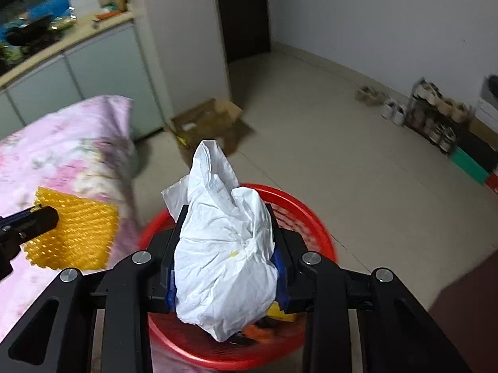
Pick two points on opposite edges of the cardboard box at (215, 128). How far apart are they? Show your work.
True span ≈ 33.0 cm
Endpoints: (178, 146), (240, 117)
Span in the image = √((240 - 178)² + (146 - 117)²) = 68 px
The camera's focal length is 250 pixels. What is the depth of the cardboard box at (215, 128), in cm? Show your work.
Depth = focal length · true span / span in the image = 250 · 33.0 / 68 = 121.3 cm
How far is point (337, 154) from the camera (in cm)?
120.2
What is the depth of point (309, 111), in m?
1.500
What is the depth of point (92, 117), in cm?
44.0
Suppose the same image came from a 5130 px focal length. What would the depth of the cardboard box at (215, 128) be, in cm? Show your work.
Depth = focal length · true span / span in the image = 5130 · 33.0 / 68 = 2489.6 cm
